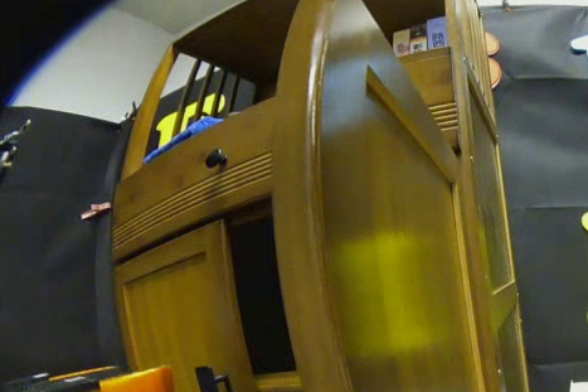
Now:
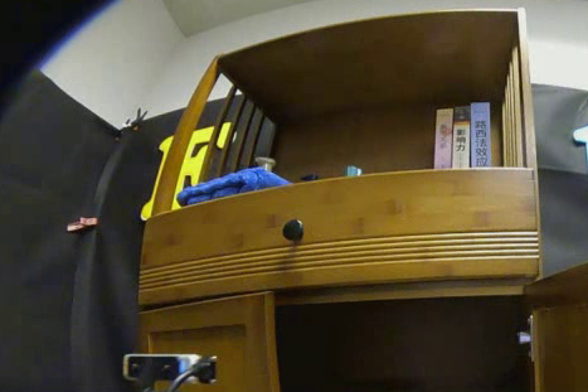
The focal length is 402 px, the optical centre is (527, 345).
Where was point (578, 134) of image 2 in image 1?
[576, 43]
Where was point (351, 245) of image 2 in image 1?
[266, 159]
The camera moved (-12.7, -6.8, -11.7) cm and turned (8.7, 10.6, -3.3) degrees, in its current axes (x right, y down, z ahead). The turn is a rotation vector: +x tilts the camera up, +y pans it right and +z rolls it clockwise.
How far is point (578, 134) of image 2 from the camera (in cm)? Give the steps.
Match in image 1: (576, 43)
Lens distortion: too large to triangulate
Depth: about 103.9 cm
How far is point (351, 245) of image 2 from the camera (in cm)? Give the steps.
Match in image 1: (266, 159)
Lens distortion: too large to triangulate
Depth: about 42.0 cm
